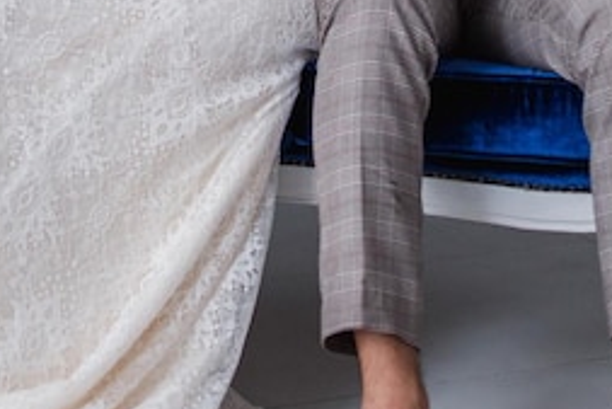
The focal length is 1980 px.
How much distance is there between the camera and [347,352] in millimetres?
2207

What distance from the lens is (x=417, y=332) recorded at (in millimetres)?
2181

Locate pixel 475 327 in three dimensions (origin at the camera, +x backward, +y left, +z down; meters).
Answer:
(-2.94, -0.25, 0.18)

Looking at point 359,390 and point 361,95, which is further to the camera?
point 359,390

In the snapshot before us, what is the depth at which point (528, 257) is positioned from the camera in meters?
3.27

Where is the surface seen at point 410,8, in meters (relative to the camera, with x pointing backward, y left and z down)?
(-2.28, -0.12, -0.22)

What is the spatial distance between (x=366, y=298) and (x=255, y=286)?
0.24 meters

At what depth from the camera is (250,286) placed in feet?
7.65

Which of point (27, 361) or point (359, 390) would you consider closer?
point (27, 361)

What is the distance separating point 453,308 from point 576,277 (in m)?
0.26

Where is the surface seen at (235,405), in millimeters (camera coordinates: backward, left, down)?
(-2451, 87, 247)

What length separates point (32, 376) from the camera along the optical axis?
225cm

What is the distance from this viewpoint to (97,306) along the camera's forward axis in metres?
2.30

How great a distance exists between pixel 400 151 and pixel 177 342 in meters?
0.35

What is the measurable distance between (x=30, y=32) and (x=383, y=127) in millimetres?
428

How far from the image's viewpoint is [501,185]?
2442 mm

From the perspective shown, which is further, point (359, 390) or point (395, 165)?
point (359, 390)

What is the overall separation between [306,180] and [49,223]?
14.4 inches

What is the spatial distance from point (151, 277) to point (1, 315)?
0.18 metres

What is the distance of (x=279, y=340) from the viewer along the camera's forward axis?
286cm

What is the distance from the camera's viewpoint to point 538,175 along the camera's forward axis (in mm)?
2424
